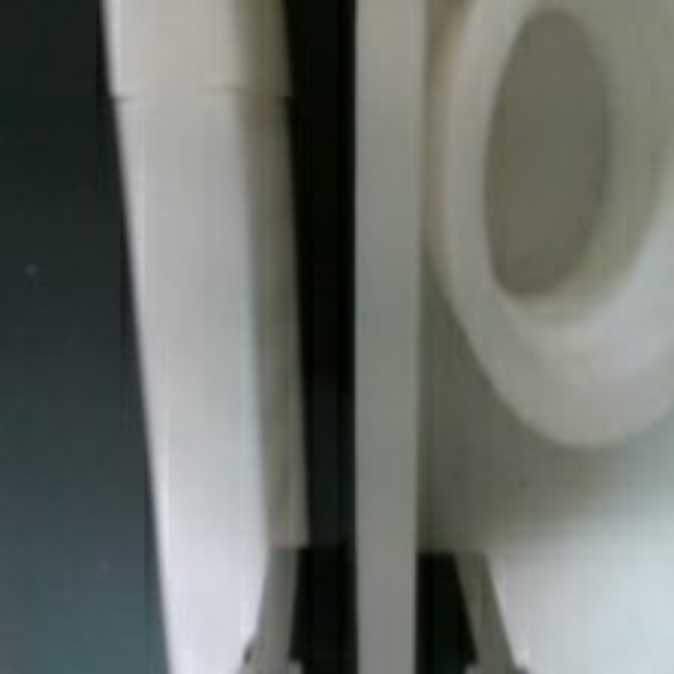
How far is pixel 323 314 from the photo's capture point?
8.8 centimetres

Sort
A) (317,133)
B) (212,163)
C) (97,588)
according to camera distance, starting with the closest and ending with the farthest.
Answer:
(212,163) < (317,133) < (97,588)

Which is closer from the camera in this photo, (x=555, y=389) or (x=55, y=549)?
(x=555, y=389)

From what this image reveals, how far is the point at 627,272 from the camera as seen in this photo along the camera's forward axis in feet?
0.25

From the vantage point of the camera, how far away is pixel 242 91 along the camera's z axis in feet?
0.24

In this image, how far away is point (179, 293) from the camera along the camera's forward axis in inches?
3.03

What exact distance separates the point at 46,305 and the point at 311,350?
0.07m

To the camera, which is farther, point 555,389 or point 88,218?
point 88,218

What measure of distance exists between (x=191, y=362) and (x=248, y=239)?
0.050ft

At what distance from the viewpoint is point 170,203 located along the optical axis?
75 mm

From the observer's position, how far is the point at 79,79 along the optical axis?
4.19 inches

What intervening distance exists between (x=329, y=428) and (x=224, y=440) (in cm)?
2.1

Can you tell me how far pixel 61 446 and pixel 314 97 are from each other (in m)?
0.08

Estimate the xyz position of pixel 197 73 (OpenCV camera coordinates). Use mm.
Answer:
(-22, -22, 72)

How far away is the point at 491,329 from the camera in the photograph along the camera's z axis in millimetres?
74

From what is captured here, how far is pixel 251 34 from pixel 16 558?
109mm

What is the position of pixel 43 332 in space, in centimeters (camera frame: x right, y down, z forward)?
(-7.3, 0.0, 11.7)

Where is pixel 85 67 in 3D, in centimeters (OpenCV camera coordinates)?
(-5.7, -3.3, 10.6)

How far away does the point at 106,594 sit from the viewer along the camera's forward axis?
124 millimetres

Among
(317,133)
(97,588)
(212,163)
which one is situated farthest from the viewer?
(97,588)

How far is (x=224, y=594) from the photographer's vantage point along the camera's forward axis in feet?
0.27

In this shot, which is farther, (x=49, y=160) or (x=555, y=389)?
(x=49, y=160)

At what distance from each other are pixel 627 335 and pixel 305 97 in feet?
0.22
